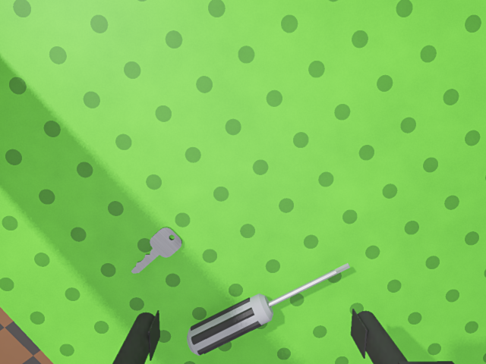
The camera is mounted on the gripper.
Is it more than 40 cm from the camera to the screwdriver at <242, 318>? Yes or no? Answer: No
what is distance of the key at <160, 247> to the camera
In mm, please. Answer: 213 mm
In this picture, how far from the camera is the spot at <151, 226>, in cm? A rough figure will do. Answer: 21 cm
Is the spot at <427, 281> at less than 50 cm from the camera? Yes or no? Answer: Yes
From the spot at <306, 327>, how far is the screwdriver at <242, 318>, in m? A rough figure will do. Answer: 0.06 m
